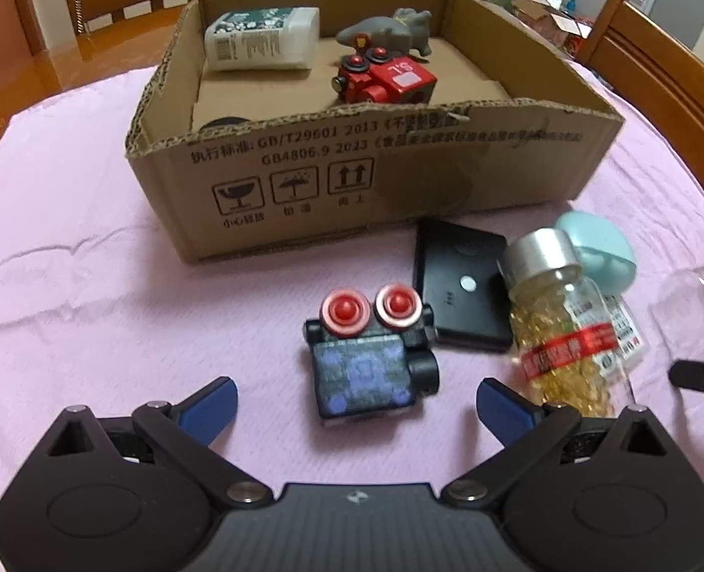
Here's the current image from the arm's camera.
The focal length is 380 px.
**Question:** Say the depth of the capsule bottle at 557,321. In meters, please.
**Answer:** 0.135 m

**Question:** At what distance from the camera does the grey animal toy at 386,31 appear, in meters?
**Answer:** 0.225 m

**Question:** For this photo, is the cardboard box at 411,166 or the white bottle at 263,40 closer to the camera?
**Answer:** the cardboard box

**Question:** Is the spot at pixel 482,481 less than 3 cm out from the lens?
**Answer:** no

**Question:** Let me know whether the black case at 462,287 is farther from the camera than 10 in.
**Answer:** no

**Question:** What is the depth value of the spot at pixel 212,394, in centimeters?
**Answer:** 11.8 cm

